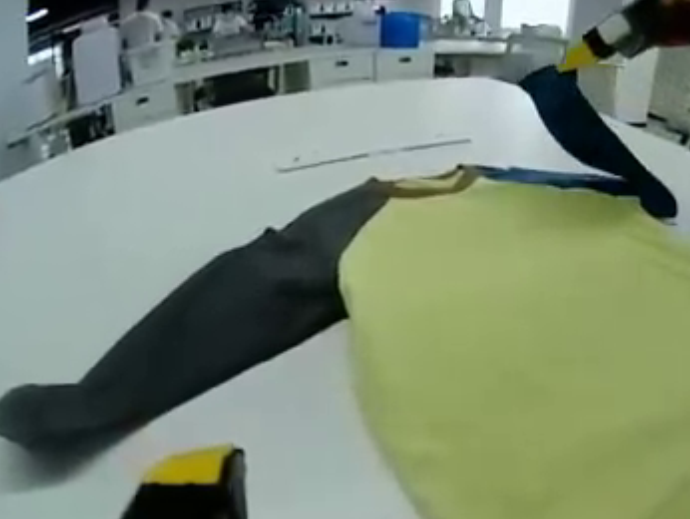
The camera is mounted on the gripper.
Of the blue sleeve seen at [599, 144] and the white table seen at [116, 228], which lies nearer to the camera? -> blue sleeve
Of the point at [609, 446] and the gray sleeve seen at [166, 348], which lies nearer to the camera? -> point at [609, 446]
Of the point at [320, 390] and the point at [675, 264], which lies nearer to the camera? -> point at [320, 390]
